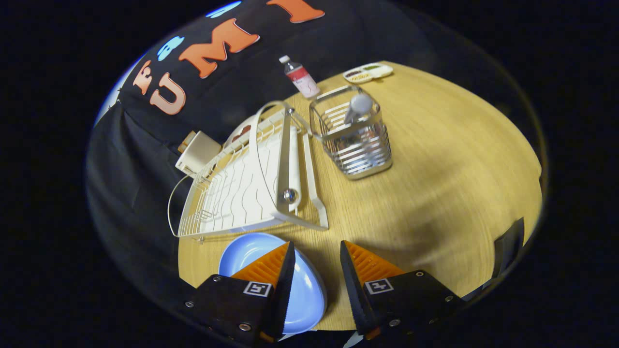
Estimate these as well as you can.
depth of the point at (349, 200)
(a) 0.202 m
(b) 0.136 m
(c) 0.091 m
a
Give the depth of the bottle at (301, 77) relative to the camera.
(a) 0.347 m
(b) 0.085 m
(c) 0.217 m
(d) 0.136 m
a
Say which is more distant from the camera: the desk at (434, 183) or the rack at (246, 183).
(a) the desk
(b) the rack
b
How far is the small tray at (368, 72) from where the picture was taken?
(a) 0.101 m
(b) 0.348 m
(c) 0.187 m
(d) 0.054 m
b
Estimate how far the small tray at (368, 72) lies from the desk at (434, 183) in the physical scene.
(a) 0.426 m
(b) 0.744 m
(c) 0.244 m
a
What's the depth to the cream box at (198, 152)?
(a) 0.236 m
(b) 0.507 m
b
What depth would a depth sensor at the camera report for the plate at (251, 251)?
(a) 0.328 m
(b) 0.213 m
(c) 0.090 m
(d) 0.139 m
b
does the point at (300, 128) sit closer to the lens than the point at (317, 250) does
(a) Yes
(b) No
b
